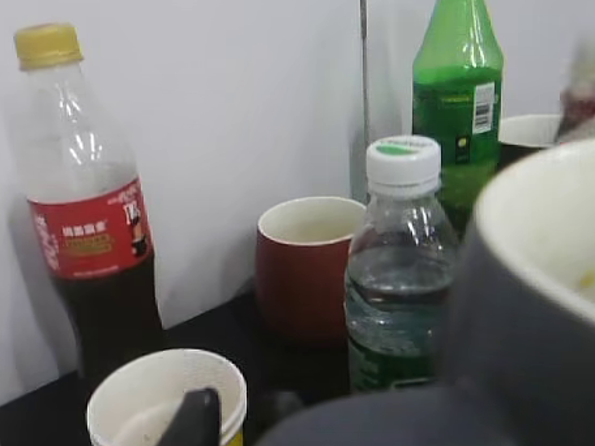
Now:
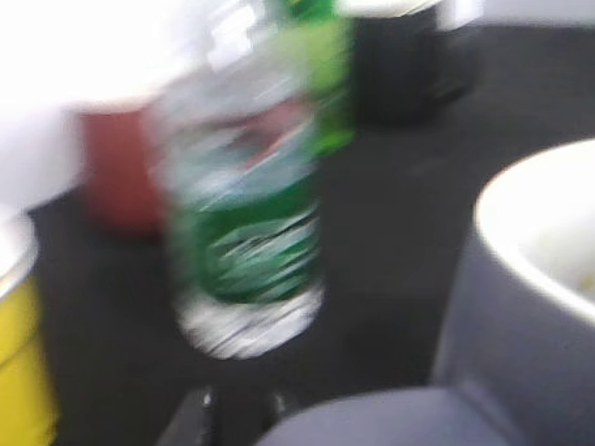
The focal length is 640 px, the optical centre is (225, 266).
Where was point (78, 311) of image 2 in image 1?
[253, 409]
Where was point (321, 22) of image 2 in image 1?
[468, 165]
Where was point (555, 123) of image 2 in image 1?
out of view
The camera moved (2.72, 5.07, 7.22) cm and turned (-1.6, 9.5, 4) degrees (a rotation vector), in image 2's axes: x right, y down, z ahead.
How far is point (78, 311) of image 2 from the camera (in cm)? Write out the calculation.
Match in image 1: (253, 409)
Lens distortion: small
Without the rotation = (253, 409) rotated by (1.6, -9.5, -4) degrees = (156, 392)
Shift in y = 392 - 311 = 81 px
Pixels from centre = 392 - 266 = 126 px
Depth = (focal length · move down - pixels from centre · move ahead) / shift = (640 · 5.07 - 126 · 7.22) / 81 = (3244.8 - 909.72) / 81 = 2335.08 / 81 = 28.8 cm
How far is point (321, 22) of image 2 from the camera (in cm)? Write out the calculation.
Match in image 1: (468, 165)
Lens distortion: small
Without the rotation = (468, 165) rotated by (1.6, -9.5, -4) degrees = (346, 139)
Shift in y = 139 - 22 = 117 px
Pixels from centre = 139 - 266 = -127 px
Depth = (focal length · move down - pixels from centre · move ahead) / shift = (640 · 5.07 - (-127) · 7.22) / 117 = (3244.8 - (-916.94)) / 117 = 4161.74 / 117 = 35.6 cm
